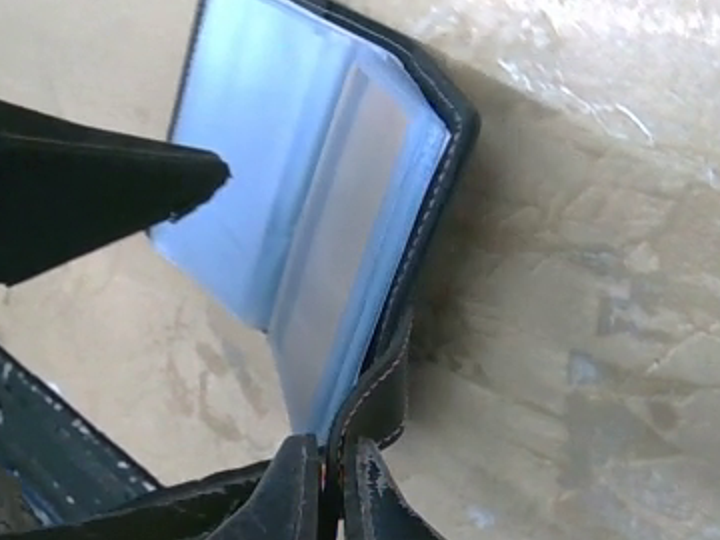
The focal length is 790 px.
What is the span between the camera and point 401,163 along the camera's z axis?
0.568ft

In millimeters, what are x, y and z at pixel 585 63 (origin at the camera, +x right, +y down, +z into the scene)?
(51, -47, 186)

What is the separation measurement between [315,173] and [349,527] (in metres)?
0.14

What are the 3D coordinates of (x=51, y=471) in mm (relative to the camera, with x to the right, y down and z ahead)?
(-154, 100, 380)

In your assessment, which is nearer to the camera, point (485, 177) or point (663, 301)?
point (663, 301)

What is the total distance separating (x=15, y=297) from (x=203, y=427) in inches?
6.15

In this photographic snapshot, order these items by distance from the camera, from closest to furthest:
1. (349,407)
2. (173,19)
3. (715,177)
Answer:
(349,407), (715,177), (173,19)

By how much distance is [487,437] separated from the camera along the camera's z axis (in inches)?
8.28

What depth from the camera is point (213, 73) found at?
0.25m

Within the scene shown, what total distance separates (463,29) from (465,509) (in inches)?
5.05

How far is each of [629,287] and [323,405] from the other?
0.08m

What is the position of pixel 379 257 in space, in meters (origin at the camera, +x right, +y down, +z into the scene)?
(0.004, -0.002, 0.173)

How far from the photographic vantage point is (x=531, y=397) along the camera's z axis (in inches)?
7.91

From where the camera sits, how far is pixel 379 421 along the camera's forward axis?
0.15 meters

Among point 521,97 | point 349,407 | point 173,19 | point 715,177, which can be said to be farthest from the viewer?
point 173,19

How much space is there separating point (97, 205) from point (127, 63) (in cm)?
12.5

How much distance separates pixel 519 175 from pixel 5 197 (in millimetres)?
124

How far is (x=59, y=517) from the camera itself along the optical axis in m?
0.38

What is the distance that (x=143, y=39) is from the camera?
0.982 feet

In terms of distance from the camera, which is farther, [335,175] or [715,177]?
[335,175]

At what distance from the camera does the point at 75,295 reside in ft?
1.15

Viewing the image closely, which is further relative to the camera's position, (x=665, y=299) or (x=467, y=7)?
(x=467, y=7)

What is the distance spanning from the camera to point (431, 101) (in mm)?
175
